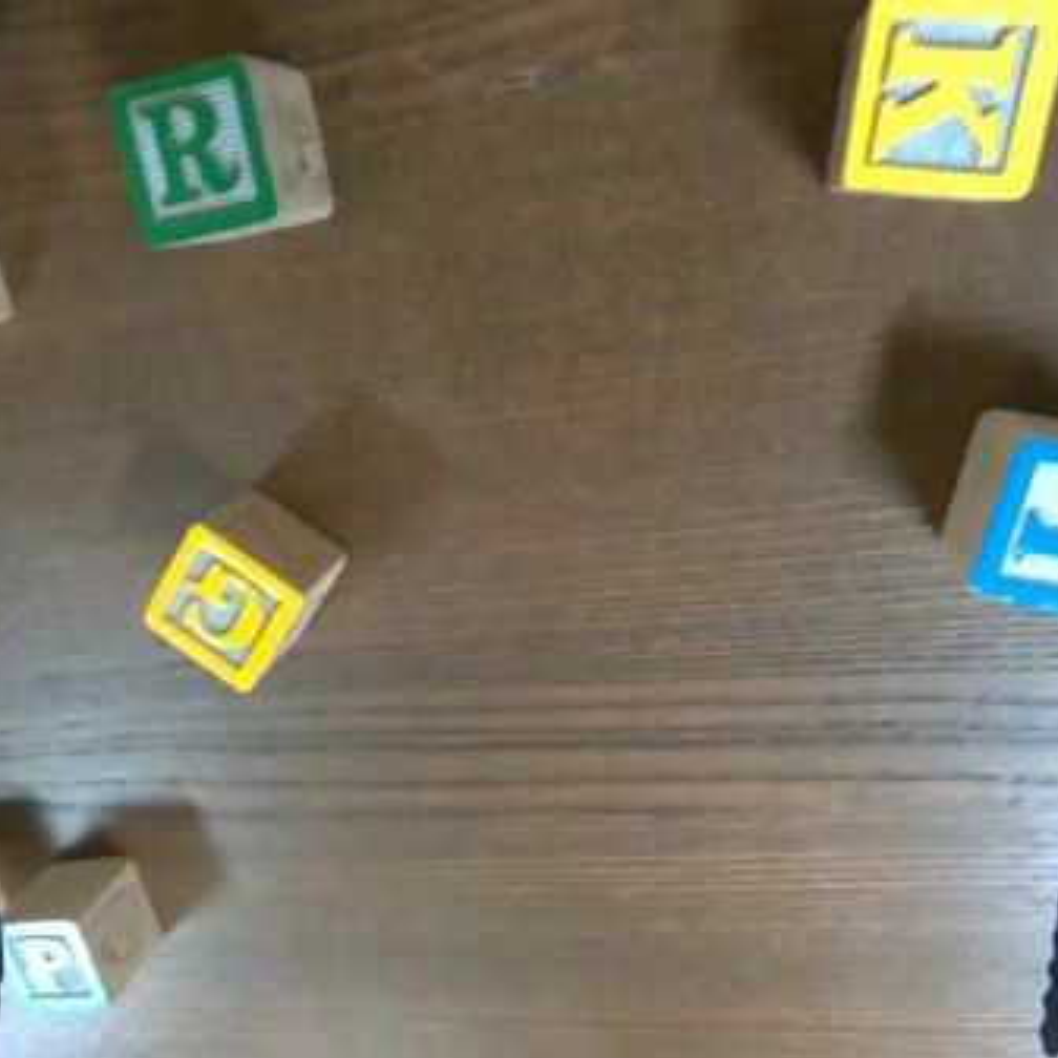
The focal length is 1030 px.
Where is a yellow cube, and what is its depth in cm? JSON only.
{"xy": [952, 92], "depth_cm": 16.8}
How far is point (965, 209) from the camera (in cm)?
20.1
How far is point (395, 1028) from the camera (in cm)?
30.0
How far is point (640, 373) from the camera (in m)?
0.226
